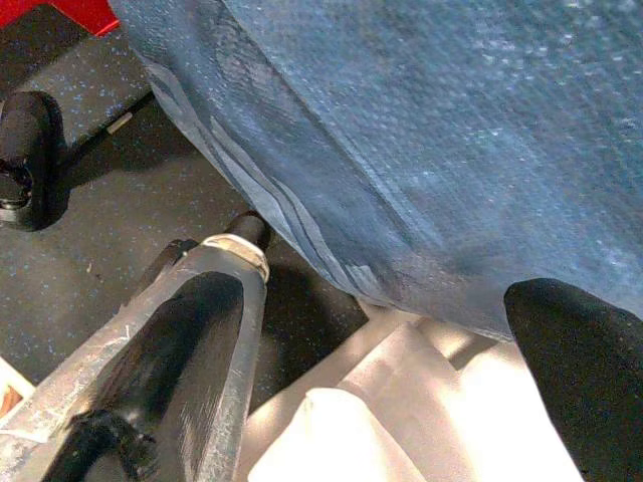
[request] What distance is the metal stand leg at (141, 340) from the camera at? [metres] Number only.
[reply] 0.067
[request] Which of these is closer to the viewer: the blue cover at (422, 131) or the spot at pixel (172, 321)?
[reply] spot at pixel (172, 321)
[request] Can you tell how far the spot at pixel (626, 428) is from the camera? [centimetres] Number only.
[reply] 6.5
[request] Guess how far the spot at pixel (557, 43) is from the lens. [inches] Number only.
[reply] 2.9
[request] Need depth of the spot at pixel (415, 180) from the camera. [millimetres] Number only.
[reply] 123
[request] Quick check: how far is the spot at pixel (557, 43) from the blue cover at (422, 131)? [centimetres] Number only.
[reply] 3.8
